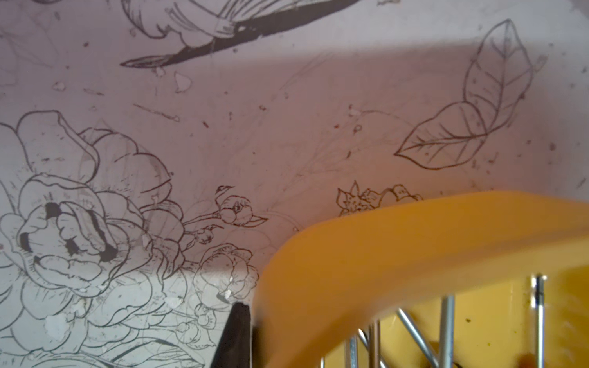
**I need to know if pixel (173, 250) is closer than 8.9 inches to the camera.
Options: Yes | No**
Yes

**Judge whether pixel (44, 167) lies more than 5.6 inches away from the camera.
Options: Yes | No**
No

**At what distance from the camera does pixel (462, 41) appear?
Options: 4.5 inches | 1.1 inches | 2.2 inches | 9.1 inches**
4.5 inches

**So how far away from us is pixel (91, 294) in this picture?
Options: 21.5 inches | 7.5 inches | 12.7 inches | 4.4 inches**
4.4 inches

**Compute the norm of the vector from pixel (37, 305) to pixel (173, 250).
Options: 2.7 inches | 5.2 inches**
2.7 inches

